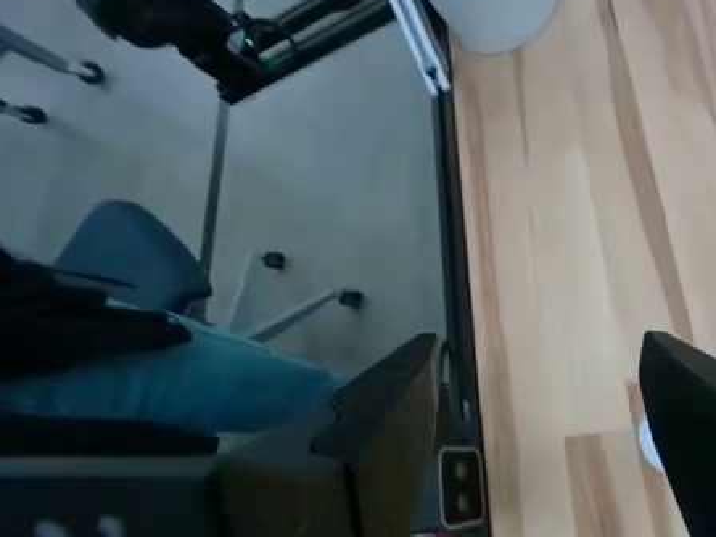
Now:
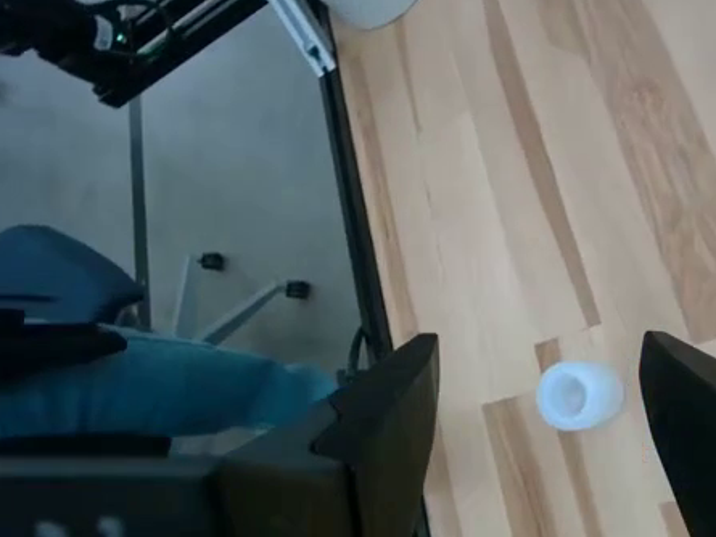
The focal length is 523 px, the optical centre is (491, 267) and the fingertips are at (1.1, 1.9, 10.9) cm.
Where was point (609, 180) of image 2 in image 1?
out of view
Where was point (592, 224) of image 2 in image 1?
[701, 269]
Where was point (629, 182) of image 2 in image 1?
out of view
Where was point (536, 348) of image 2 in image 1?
[628, 385]
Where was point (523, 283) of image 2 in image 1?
[621, 319]
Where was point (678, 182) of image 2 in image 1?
out of view
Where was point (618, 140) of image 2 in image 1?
out of view
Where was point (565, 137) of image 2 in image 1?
[679, 180]
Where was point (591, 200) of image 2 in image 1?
[701, 244]
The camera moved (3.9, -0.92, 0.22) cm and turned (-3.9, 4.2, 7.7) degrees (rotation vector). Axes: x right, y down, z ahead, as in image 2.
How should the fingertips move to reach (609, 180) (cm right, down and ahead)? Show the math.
Match in image 1: out of view, so can't triangulate
Depth by eye ≈ 31.9 cm
Right of the camera = (x − centre x) × depth ÷ focal length = (609 − 491) × 31.9 ÷ 523 = 7.2 cm
Down from the camera = (y − centre y) × depth ÷ focal length = (180 − 267) × 31.9 ÷ 523 = -5.3 cm
Offset = (right, down, depth) − fingertips = (7.2, -5.3, 31.9) − (1.1, 1.9, 10.9) = (6.1, -7.2, 21.0) cm
Between the fingers? no
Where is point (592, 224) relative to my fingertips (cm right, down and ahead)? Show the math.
Match in image 1: (701, 269)
Lens distortion: small
Without the rotation = (701, 269) rotated by (3.9, -4.2, -7.7) degrees = (655, 209)
Disparity in x = 655 − 592 = 63 px
Pixels from centre = 655 − 491 = 164 px
Depth = (focal length × move right − pixels from centre × move ahead) ÷ disparity = (523 × 3.9 − 164 × 0.22) ÷ 63 = (2039.7 − 36.08) ÷ 63 = 2003.62 ÷ 63 = 31.8 cm
Right of the camera = (x − centre x) × depth ÷ focal length = (592 − 491) × 31.8 ÷ 523 = 6.1 cm
Down from the camera = (y − centre y) × depth ÷ focal length = (224 − 267) × 31.8 ÷ 523 = -2.6 cm
Offset = (right, down, depth) − fingertips = (6.1, -2.6, 31.8) − (1.1, 1.9, 10.9) = (5.0, -4.5, 20.9) cm
Between the fingers? no
